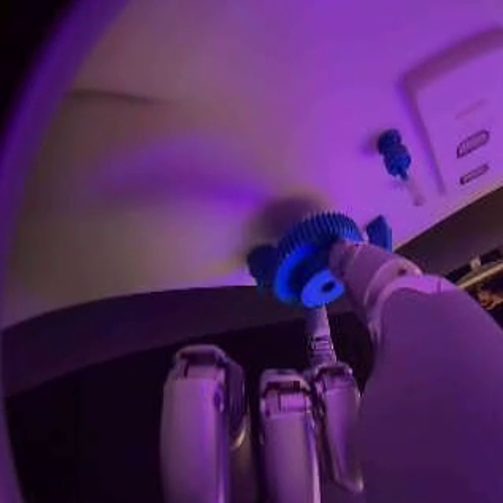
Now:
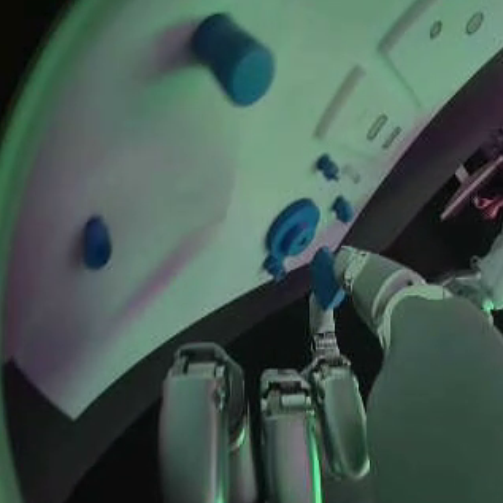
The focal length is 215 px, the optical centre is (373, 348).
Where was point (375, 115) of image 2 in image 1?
[480, 124]
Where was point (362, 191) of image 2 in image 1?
[411, 224]
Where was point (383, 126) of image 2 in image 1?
[478, 147]
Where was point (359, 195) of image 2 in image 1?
[404, 228]
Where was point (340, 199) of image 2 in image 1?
[381, 219]
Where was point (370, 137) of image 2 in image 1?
[458, 152]
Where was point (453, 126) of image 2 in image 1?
out of view
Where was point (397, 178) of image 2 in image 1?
[442, 233]
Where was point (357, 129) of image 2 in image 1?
[458, 126]
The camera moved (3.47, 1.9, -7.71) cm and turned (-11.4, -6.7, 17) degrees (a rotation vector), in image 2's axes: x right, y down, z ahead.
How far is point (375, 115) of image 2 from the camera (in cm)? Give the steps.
In image 1: (480, 124)
Lens distortion: too large to triangulate
Estimated depth ≈ 13.6 cm
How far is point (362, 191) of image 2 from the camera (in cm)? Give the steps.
In image 1: (411, 224)
Lens distortion: too large to triangulate
Estimated depth ≈ 25.4 cm
